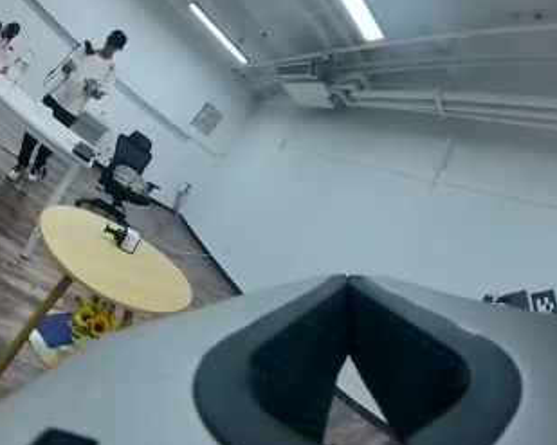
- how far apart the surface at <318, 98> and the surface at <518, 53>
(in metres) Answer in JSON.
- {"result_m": 2.90}
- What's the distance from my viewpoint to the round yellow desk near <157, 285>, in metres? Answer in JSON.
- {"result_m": 1.09}
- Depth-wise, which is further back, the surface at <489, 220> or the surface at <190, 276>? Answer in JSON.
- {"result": "surface at <190, 276>"}
